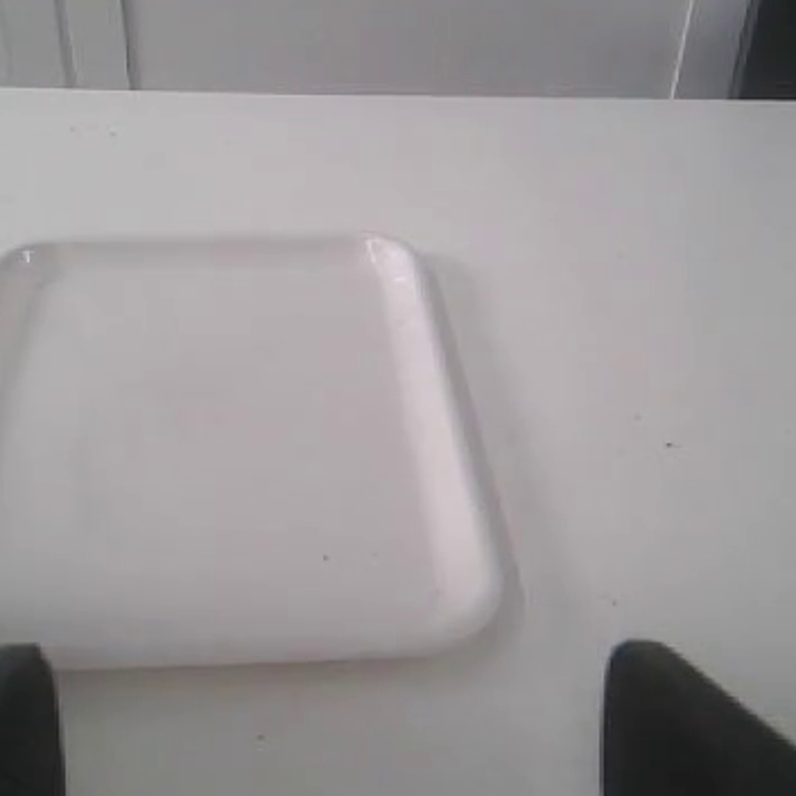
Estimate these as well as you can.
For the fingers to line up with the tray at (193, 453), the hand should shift 44 millimeters left.
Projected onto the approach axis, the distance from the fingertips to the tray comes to 270 millimeters.
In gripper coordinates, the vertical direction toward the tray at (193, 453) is down.
